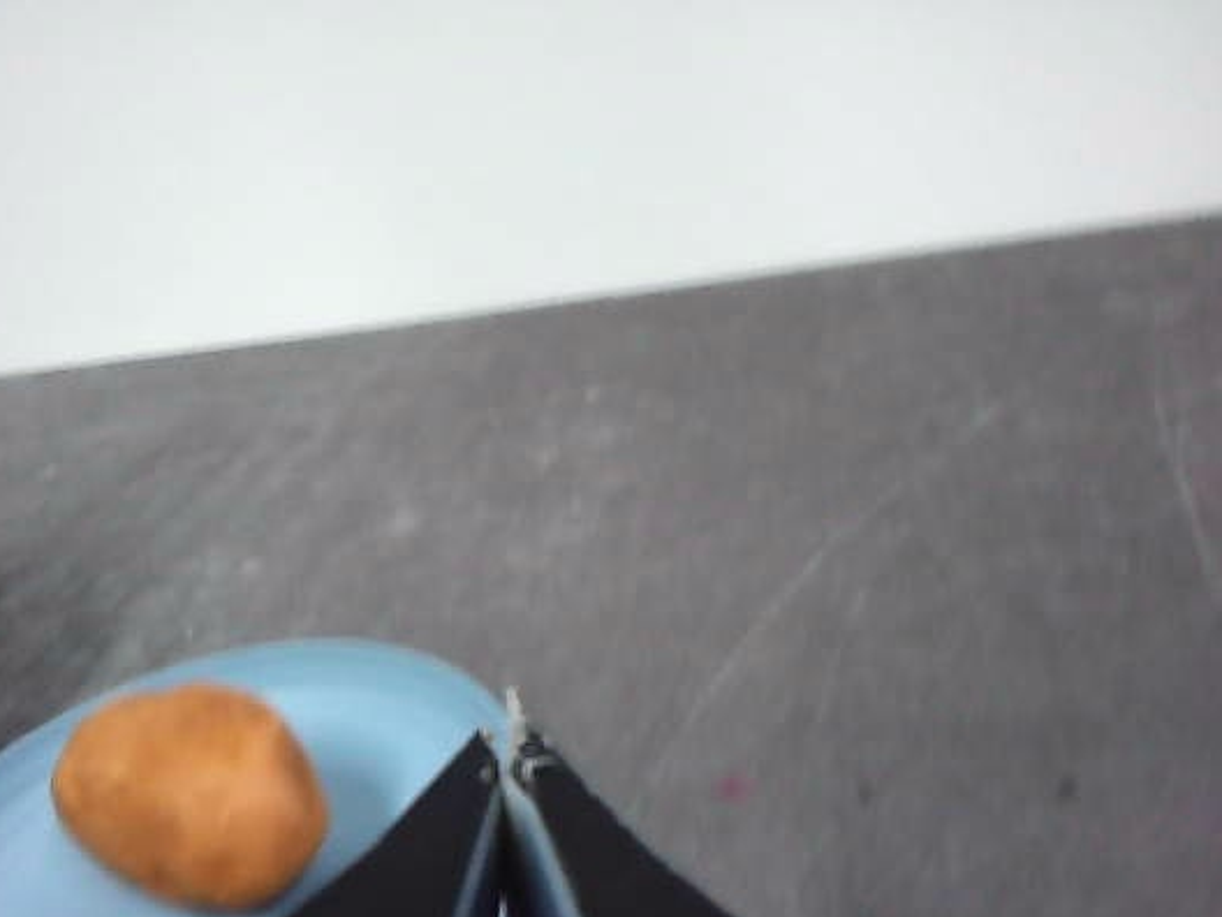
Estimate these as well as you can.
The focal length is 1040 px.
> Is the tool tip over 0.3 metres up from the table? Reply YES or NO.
NO
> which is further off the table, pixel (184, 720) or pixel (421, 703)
Pixel (184, 720)
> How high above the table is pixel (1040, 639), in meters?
0.000 metres
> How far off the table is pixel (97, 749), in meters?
0.057 metres
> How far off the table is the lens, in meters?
0.224 metres
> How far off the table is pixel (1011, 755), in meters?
0.000 metres
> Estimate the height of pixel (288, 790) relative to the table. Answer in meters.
0.044 metres
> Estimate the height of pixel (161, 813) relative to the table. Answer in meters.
0.050 metres
